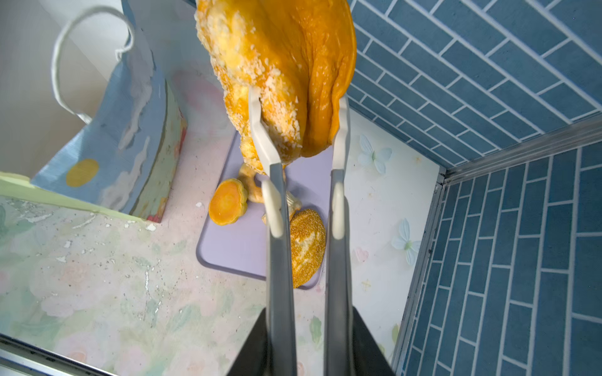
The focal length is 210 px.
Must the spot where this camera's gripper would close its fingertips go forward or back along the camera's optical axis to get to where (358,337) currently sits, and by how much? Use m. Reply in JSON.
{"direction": "back", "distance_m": 0.021}

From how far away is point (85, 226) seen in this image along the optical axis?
394 mm

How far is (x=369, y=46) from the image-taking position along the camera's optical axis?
17.73 inches

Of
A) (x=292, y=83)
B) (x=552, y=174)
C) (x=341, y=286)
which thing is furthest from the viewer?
(x=552, y=174)

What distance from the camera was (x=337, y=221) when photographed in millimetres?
84

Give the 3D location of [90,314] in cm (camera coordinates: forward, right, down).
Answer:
(37.4, -38.3, 19.4)

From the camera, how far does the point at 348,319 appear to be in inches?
2.79

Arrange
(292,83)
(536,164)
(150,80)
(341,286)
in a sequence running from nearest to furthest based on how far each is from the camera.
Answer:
(341,286)
(292,83)
(150,80)
(536,164)

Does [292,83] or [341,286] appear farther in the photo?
[292,83]

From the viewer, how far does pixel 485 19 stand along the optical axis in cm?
33.8

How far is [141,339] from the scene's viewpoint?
1.263 feet

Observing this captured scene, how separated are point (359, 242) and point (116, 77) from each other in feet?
1.658

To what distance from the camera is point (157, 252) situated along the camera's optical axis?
416 mm

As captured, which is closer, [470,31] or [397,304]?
[470,31]

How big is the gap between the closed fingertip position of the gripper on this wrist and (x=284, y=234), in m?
0.039

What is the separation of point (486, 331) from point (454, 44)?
0.516 m

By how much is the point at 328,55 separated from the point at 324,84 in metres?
0.015

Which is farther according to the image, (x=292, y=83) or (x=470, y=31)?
(x=470, y=31)

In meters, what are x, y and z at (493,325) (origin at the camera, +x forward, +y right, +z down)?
(0.413, 0.366, 0.235)

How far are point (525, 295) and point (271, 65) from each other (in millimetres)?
556

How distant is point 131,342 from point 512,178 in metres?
0.870

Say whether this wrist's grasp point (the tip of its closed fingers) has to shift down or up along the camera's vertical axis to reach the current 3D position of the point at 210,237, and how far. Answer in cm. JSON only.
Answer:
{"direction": "down", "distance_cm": 2.9}

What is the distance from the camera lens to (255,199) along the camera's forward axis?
45.5cm

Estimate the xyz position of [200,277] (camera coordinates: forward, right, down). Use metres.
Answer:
(0.427, -0.212, 0.152)

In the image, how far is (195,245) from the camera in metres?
0.434

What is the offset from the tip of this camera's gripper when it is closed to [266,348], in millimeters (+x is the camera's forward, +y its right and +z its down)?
(-30, -11, -8)

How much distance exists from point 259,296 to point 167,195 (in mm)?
268
